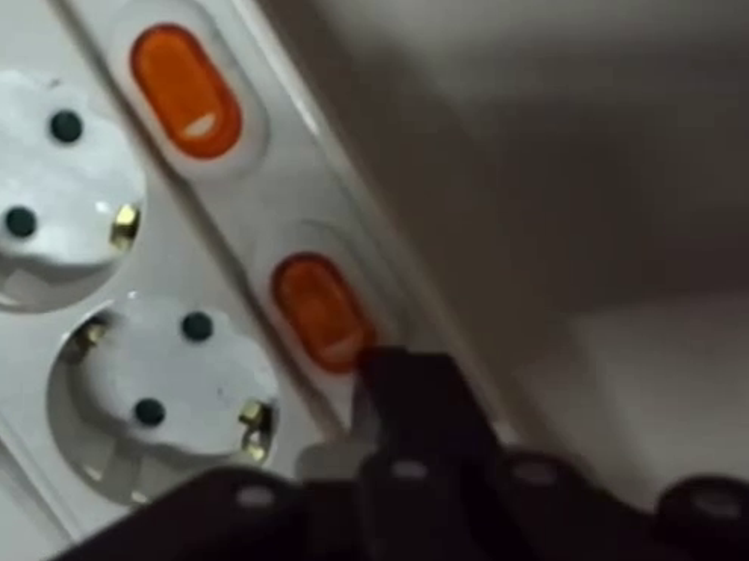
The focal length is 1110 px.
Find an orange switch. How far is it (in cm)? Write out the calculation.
Pixel: (324, 310)
Opposite edges: (292, 331), (354, 291)
Span in pixels = sqrt((354 - 292)**2 + (331 - 291)**2) = 74 px
Actual span ~ 1.2 cm
Distance from the camera = focal length * actual span / span in pixels = 1110 * 1.2 / 74 = 18.0 cm
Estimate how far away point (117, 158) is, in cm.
18.7
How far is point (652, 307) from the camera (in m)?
0.213
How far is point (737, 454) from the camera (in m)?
0.221
